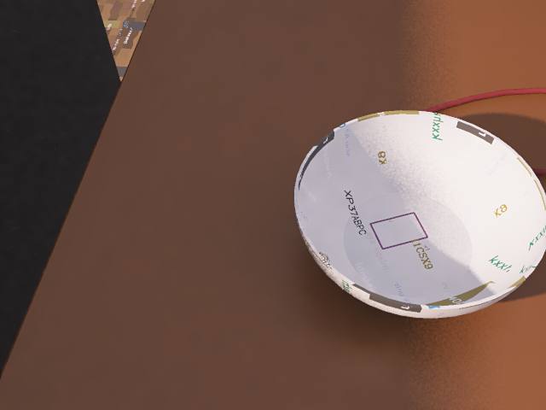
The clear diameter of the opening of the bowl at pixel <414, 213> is 113 mm.
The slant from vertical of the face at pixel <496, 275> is 42 deg.
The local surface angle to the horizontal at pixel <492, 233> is 43 deg.
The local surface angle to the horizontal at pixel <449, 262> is 0 deg.
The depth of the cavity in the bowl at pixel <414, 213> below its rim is 36 mm.
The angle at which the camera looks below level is 52 deg.
